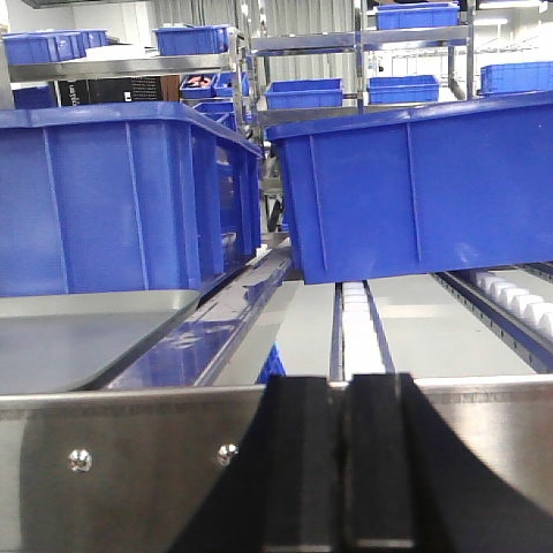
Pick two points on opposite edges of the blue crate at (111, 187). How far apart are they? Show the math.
Real span ≈ 15.1 cm
Edges: (109, 104), (114, 291)
Apparent span = sqrt((114 - 109)^2 + (291 - 104)^2) = 187 px
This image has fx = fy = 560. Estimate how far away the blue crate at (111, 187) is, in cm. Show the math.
Distance = focal length * real span / apparent span = 560 * 15.1 / 187 = 45.2 cm
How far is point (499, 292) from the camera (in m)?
0.502
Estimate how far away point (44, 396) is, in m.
0.203
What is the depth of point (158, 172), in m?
0.459
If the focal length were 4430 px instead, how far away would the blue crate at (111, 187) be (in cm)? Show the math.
Distance = focal length * real span / apparent span = 4430 * 15.1 / 187 = 357.7 cm
